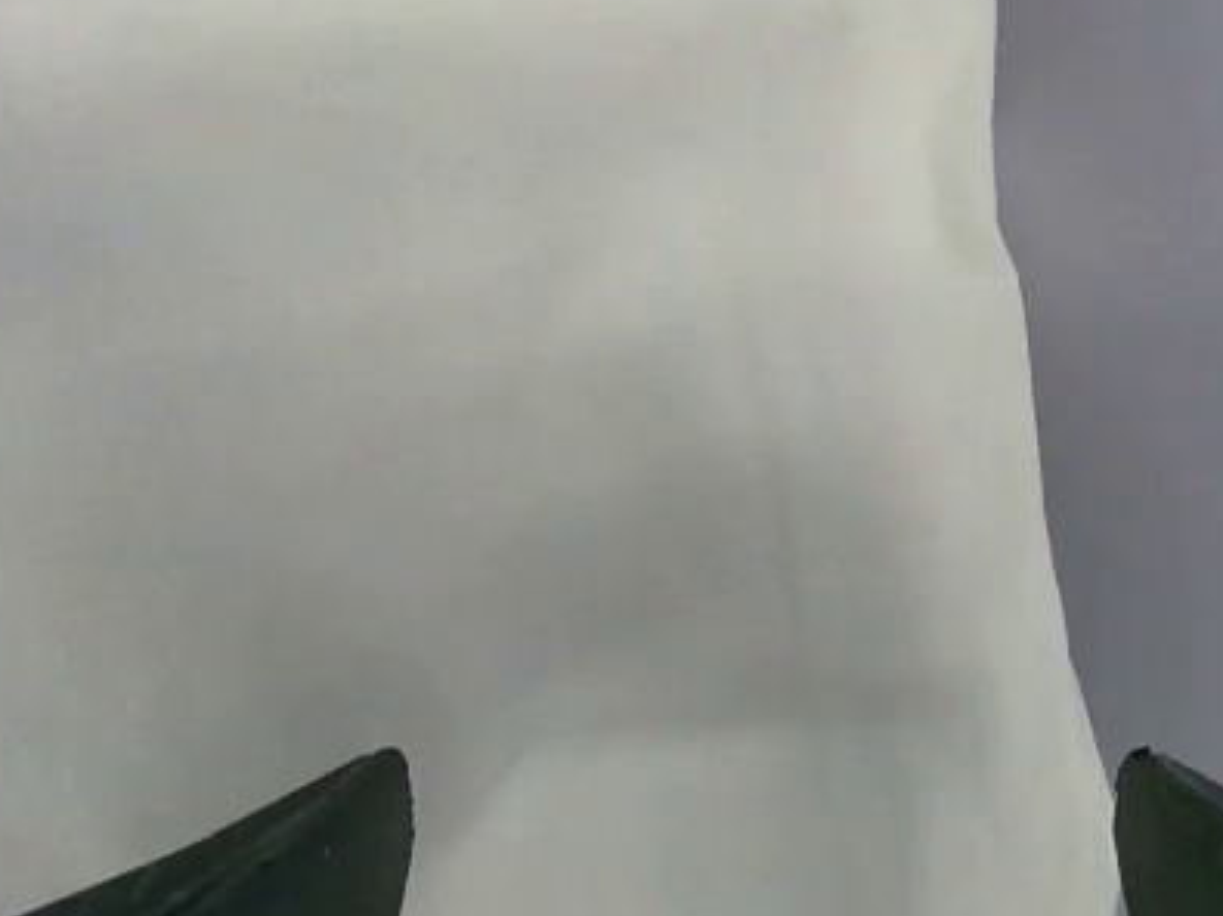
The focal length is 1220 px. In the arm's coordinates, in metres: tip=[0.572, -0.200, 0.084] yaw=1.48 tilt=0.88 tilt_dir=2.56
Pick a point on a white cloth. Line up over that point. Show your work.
White cloth: at (335, 323)
Going straight down, the gripper lands at: (568, 700)
Offset right in the image ≈ -0.037 m
Offset up in the image ≈ 0.060 m
Image right, in the arm's axes = (cos(yaw), sin(yaw)) = (cos(1.48), sin(1.48)) = (0.091, 0.996)
Image up, in the arm's axes = (-sin(yaw), cos(yaw)) = (-0.996, 0.091)
Move = offset right × image right + offset up × image up = -0.037 × (0.091, 0.996) + 0.060 × (-0.996, 0.091) = (-0.063, -0.031) m
Target = tip + move = (0.572, -0.200) + (-0.063, -0.031) = (0.509, -0.231) m
Distance to move = √((-0.063)² + (-0.031)²) = 0.070 m
Lined up already (within 0.02 m)? 0.070 ≥ 0.02, so no
